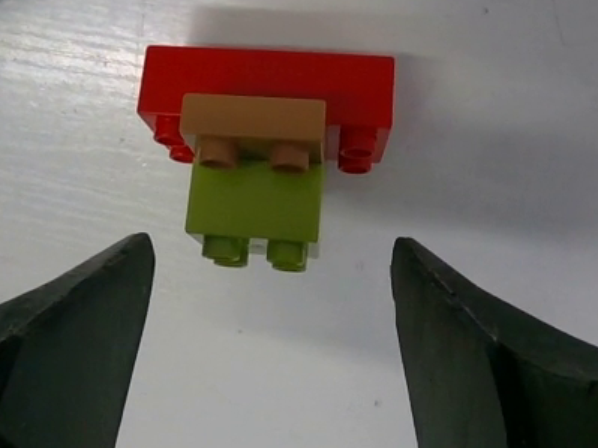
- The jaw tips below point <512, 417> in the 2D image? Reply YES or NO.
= NO.
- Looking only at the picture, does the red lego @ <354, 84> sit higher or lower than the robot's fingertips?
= Higher.
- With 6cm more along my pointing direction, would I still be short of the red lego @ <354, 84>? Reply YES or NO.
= NO.
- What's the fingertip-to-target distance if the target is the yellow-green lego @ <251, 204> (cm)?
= 1.5
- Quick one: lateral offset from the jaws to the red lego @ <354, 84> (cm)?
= right: 2.1
